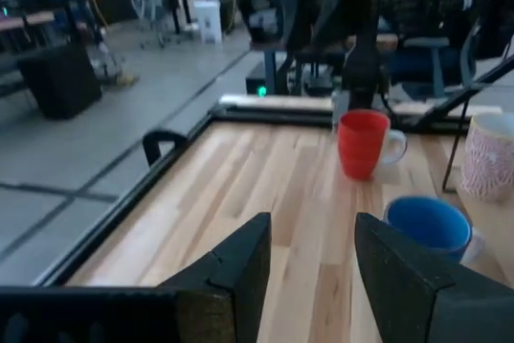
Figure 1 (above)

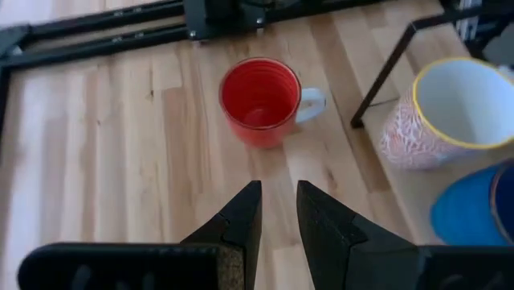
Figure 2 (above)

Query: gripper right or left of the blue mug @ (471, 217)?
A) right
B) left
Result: B
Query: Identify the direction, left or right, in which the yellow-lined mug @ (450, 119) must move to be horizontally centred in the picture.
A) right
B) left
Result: B
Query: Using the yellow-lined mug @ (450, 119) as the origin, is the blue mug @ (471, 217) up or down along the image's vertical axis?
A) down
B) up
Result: A
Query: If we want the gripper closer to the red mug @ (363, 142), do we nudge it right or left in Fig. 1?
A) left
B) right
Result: B
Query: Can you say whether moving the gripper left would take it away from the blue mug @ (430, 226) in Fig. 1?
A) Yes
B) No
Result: A
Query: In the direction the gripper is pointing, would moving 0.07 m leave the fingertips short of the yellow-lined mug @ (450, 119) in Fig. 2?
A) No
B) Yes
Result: B
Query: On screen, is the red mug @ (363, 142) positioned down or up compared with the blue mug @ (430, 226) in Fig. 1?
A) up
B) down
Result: A
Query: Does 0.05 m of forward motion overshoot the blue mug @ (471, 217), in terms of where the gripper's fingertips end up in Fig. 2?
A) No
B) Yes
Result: A
